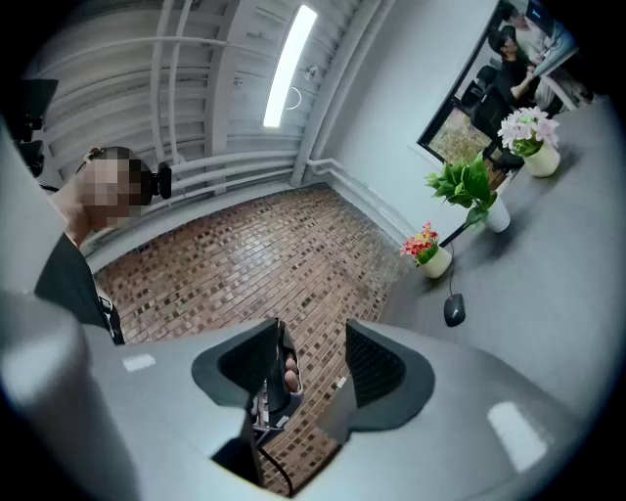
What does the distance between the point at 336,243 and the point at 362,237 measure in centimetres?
51.4

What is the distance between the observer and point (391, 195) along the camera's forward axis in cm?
203.0

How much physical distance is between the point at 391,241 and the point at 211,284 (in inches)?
100.92

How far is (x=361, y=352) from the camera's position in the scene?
0.07 meters

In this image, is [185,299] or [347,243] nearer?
[185,299]

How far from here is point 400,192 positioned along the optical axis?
1932 mm

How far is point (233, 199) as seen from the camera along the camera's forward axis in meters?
1.66

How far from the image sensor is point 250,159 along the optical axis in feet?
5.33

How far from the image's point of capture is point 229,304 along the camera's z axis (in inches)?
39.50

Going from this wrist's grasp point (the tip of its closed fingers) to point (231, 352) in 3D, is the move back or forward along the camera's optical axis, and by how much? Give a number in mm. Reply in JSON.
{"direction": "back", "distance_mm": 55}

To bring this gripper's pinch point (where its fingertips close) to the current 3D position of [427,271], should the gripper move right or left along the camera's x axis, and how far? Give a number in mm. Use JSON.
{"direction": "right", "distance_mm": 483}

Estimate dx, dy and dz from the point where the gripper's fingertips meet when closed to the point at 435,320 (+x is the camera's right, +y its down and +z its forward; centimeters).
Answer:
(38.8, 17.1, 24.3)

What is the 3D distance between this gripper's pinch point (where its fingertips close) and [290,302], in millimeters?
1180

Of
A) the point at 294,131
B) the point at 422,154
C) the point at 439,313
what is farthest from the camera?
the point at 294,131

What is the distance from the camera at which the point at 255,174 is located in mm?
1773

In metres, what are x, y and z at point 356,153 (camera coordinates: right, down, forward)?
(0.702, -1.514, 2.064)

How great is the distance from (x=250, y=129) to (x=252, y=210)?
1.11 meters

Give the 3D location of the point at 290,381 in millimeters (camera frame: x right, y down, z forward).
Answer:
(-31, 192, 169)

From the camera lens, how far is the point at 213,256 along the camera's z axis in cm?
117.5

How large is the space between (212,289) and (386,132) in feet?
9.16

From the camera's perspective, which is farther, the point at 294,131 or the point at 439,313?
the point at 294,131

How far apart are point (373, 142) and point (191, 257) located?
8.850 feet

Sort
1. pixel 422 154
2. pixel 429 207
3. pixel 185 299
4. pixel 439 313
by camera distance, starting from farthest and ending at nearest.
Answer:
pixel 429 207 > pixel 422 154 > pixel 185 299 > pixel 439 313

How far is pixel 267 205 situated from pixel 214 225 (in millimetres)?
696

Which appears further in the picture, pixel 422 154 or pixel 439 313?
pixel 422 154

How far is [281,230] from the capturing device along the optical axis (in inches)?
64.51

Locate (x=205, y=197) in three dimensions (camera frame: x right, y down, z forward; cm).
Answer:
(-130.2, -62.3, 152.4)
